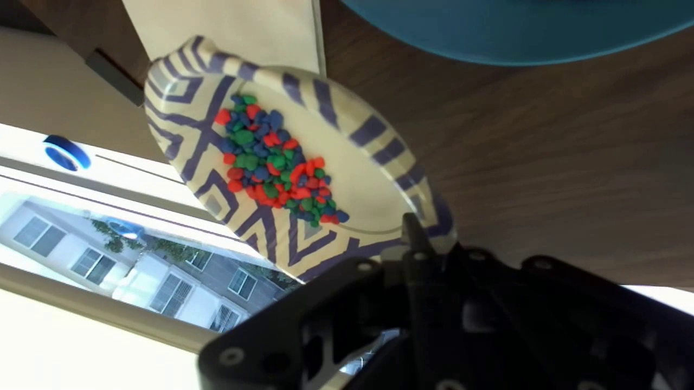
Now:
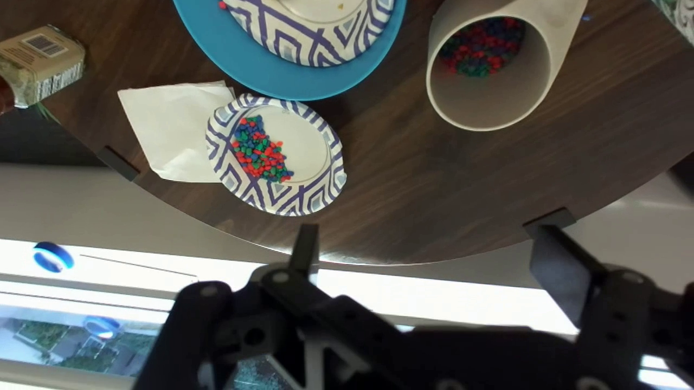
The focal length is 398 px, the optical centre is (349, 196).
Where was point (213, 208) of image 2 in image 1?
hidden
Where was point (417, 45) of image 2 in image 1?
out of view
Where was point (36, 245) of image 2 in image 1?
[46, 138]
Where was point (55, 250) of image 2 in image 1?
[67, 147]
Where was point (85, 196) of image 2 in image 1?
[101, 84]
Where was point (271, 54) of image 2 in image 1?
out of view
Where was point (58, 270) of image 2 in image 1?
[74, 168]
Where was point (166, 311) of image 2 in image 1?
[192, 226]
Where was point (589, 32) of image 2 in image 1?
out of view
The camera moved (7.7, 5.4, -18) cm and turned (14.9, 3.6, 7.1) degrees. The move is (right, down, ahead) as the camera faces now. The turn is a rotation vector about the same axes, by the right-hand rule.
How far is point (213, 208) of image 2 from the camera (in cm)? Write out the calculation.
Match in image 1: hidden, so can't triangulate
Depth by eye ≈ 52.9 cm
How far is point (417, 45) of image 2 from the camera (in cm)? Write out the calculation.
Match in image 1: out of view, so can't triangulate
Depth by eye ≈ 35.4 cm
